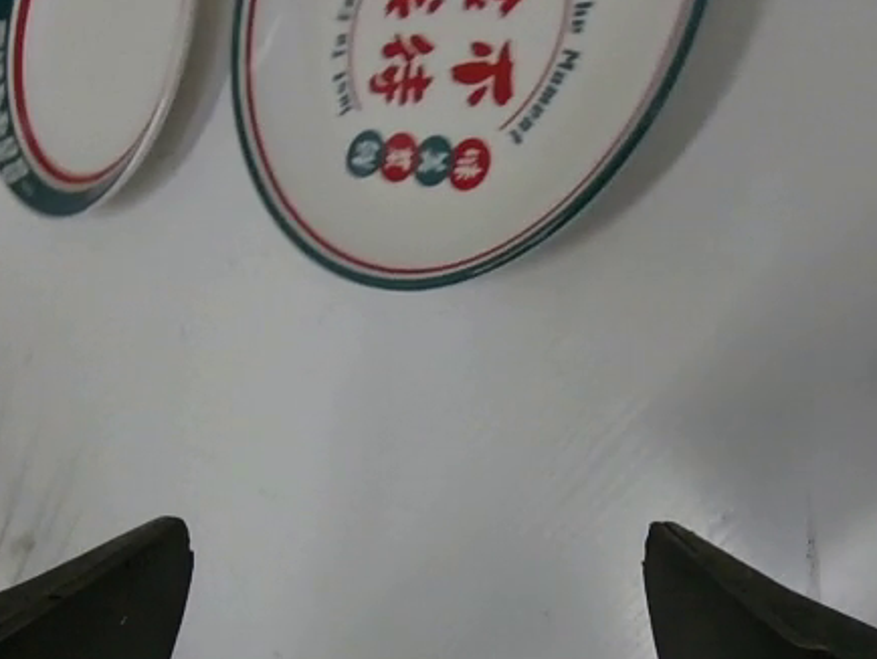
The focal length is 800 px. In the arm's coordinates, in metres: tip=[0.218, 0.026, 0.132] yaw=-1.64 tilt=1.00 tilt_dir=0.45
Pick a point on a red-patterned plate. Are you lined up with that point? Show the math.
Red-patterned plate: at (437, 112)
Spot straight below the gripper: (668, 487)
Error right in the image ≈ -0.086 m
Error up in the image ≈ 0.130 m
Image right, in the arm's axes = (cos(yaw), sin(yaw)) = (cos(-1.64), sin(-1.64)) = (-0.069, -0.998)
Image up, in the arm's axes = (-sin(yaw), cos(yaw)) = (0.998, -0.069)
Move = error right · image right + error up · image up = -0.086 · (-0.069, -0.998) + 0.130 · (0.998, -0.069) = (0.136, 0.077) m
Target = tip + move = (0.218, 0.026) + (0.136, 0.077) = (0.354, 0.103) m
Length of the move = √(0.136² + 0.077²) = 0.156 m
Lined up (within 0.02 m)? 0.156 ≥ 0.02, so no
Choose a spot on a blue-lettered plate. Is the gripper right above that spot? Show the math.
Blue-lettered plate: at (83, 41)
Spot straight below the gripper: (668, 487)
Error right in the image ≈ -0.315 m
Error up in the image ≈ 0.214 m
Image right, in the arm's axes = (cos(yaw), sin(yaw)) = (cos(-1.64), sin(-1.64)) = (-0.069, -0.998)
Image up, in the arm's axes = (-sin(yaw), cos(yaw)) = (0.998, -0.069)
Move = error right · image right + error up · image up = -0.315 · (-0.069, -0.998) + 0.214 · (0.998, -0.069) = (0.235, 0.300) m
Target = tip + move = (0.218, 0.026) + (0.235, 0.300) = (0.453, 0.326) m
Length of the move = √(0.235² + 0.300²) = 0.381 m
Lined up (within 0.02 m)? 0.381 ≥ 0.02, so no
